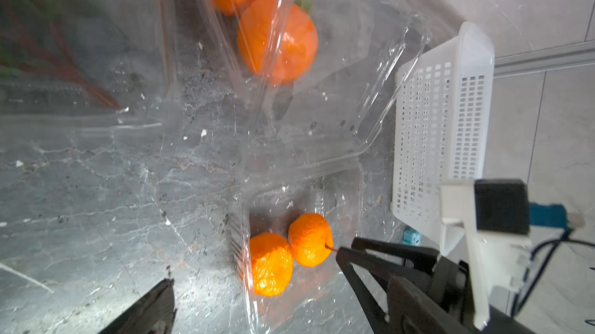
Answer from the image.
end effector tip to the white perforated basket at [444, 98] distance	0.371m.
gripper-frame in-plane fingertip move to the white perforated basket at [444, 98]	Right by 0.244m and up by 0.028m.
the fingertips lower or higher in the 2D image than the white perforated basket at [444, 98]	Lower.
